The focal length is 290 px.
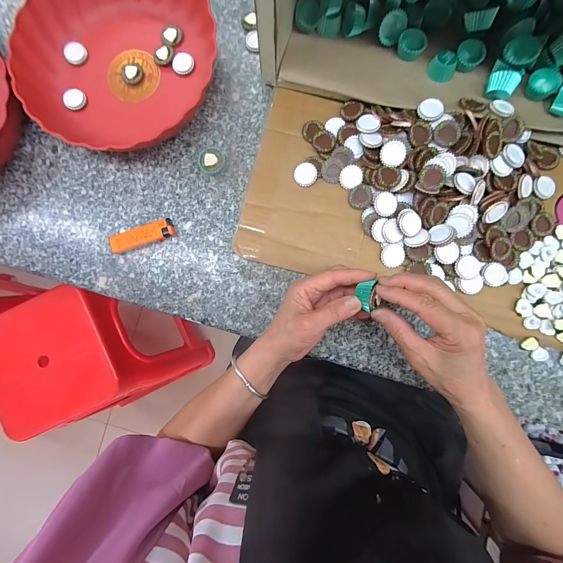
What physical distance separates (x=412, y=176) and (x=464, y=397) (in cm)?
23.7

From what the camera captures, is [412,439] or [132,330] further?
[132,330]

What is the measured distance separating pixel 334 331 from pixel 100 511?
26.9 centimetres

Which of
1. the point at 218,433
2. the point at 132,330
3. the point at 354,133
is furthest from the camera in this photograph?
the point at 132,330

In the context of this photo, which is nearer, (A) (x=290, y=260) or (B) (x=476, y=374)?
(B) (x=476, y=374)

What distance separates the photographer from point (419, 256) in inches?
13.26

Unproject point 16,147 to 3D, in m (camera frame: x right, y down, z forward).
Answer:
(-0.351, -0.178, 0.379)

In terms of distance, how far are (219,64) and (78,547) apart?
501 mm

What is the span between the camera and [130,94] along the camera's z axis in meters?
0.38

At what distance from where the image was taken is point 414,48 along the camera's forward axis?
1.128ft

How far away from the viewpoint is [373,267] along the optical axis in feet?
1.14

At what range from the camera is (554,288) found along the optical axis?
32.9 centimetres

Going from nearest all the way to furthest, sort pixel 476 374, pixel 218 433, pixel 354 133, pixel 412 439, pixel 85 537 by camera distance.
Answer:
pixel 85 537 < pixel 476 374 < pixel 218 433 < pixel 354 133 < pixel 412 439

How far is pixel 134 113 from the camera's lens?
0.38m

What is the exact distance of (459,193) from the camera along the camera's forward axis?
0.32 m

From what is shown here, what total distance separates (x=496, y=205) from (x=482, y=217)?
0.69 inches

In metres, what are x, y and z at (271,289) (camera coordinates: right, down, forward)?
(-0.013, 0.010, 0.361)

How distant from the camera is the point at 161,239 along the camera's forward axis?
0.37 metres

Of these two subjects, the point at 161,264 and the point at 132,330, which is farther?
the point at 132,330

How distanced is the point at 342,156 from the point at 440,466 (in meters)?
0.45

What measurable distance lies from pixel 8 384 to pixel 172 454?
61.7 cm

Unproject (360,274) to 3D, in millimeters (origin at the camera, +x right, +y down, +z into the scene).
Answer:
(80, -7, 289)

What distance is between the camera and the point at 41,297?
62.0cm
